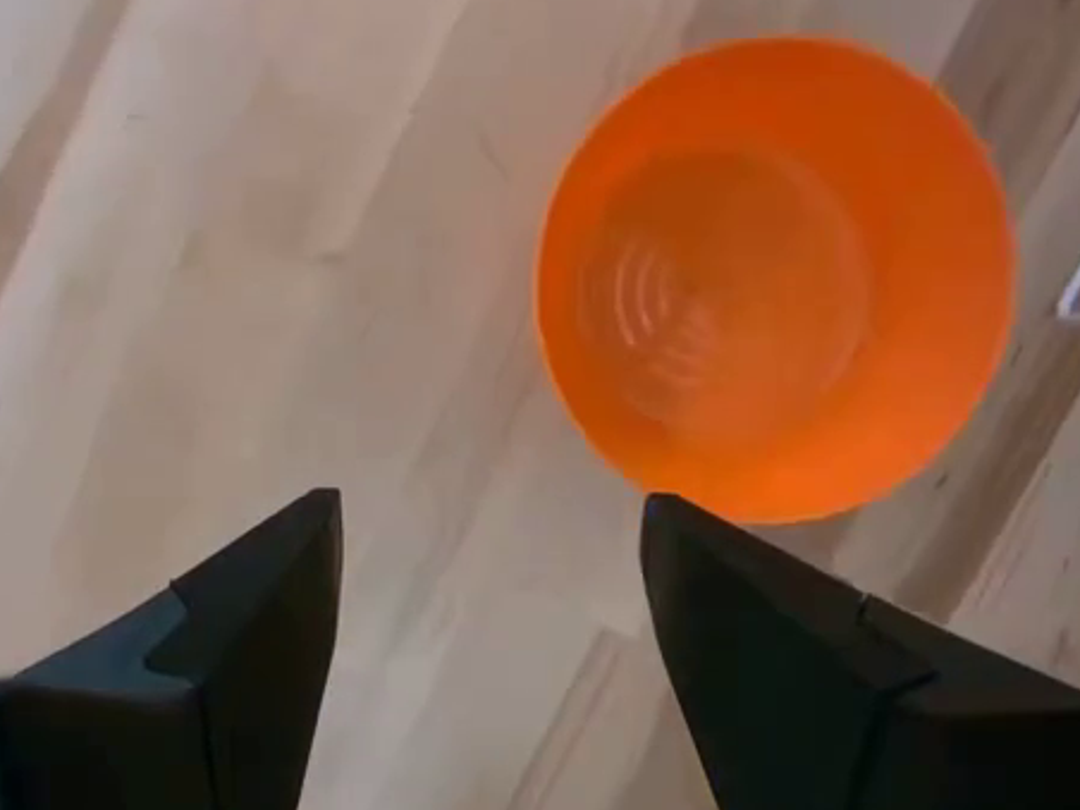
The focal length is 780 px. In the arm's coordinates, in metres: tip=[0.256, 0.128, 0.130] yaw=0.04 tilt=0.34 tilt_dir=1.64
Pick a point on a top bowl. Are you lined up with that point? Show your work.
Top bowl: pixel (780, 249)
Spot straight below the gripper: (477, 458)
Offset right in the picture: about 0.092 m
Offset up in the picture: about 0.064 m
Picture right, in the arm's axes = (cos(yaw), sin(yaw)) = (cos(0.04), sin(0.04)) = (0.999, 0.040)
Picture up, in the arm's axes = (-sin(yaw), cos(yaw)) = (-0.040, 0.999)
Move = offset right * picture right + offset up * picture up = 0.092 * (0.999, 0.040) + 0.064 * (-0.040, 0.999) = (0.089, 0.068) m
Target = tip + move = (0.256, 0.128) + (0.089, 0.068) = (0.345, 0.196) m
Distance to move = sqrt(0.089^2 + 0.068^2) = 0.112 m
Lined up (within 0.02 m)? 0.112 >= 0.02, so no
